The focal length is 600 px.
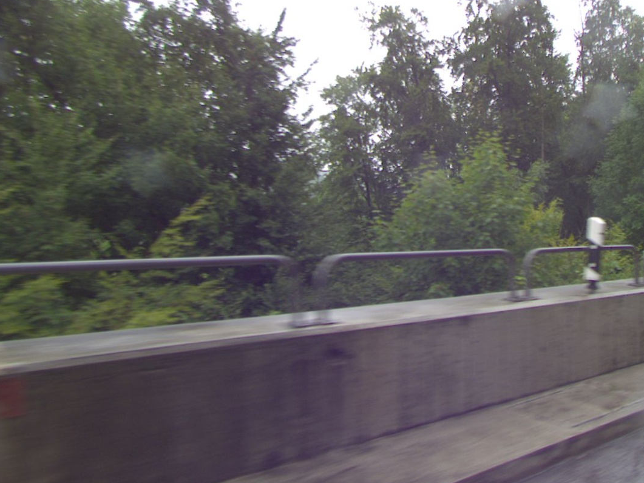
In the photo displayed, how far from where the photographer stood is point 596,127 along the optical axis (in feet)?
103

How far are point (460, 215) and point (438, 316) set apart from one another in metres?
5.12

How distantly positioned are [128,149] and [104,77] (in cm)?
178

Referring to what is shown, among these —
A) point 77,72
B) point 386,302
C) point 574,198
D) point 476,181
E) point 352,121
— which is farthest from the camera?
point 574,198

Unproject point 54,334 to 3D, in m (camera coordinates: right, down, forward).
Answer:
(-4.06, 1.36, 9.87)

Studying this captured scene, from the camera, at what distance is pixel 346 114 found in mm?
31176

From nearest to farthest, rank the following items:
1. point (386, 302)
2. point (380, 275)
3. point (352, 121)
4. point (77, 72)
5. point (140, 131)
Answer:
point (77, 72) → point (140, 131) → point (386, 302) → point (380, 275) → point (352, 121)

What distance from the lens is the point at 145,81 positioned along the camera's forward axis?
16.1 metres

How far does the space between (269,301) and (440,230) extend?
4.33 m

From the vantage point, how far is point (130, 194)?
1535 centimetres

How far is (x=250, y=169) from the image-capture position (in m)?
17.2

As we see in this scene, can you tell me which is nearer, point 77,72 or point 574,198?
point 77,72

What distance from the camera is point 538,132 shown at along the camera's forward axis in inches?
1268

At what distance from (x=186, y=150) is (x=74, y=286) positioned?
3.94 m

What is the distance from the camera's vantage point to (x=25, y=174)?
467 inches

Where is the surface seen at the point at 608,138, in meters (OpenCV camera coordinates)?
(14.87, -5.13, 29.65)

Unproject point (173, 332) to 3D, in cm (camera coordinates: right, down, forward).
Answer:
(-343, 207, 1484)

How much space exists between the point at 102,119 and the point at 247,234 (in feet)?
14.8

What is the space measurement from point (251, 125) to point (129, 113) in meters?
3.89

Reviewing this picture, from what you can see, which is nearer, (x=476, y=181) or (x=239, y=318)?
(x=476, y=181)

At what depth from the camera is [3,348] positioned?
424 inches

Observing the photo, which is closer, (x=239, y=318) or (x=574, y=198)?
(x=239, y=318)

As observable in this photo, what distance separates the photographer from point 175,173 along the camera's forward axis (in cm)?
1498
